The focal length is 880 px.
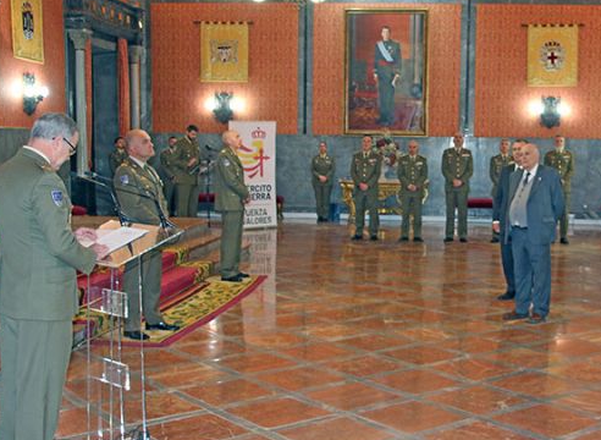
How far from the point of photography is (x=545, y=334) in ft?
22.9

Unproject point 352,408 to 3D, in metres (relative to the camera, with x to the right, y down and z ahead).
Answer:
(0.30, 1.08, 5.02)

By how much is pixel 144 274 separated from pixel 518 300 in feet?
10.4

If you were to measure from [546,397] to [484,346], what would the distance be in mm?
1325

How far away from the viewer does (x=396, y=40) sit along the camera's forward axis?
55.1 feet

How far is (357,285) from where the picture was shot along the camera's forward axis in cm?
930

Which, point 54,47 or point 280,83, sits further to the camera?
point 280,83

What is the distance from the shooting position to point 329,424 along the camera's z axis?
473cm

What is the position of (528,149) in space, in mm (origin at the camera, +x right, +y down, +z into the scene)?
(1918, -591, 7355)

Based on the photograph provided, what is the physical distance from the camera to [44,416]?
3.77m

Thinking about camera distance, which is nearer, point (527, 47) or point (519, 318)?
point (519, 318)

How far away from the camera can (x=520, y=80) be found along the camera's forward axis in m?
16.7

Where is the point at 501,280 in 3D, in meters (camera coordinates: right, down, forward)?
(2.22, 0.67, 9.64)

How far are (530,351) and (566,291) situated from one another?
2787mm

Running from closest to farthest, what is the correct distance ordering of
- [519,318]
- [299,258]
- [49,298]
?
1. [49,298]
2. [519,318]
3. [299,258]

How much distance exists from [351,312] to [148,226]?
13.0 ft

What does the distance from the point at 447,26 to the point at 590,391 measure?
12.4 m

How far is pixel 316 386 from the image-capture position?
5474 millimetres

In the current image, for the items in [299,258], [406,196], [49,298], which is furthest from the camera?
[406,196]

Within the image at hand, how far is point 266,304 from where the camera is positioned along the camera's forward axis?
8.15m

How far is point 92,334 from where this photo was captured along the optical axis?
666cm

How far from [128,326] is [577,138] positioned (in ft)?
39.8

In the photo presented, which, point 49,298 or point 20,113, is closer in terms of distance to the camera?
point 49,298
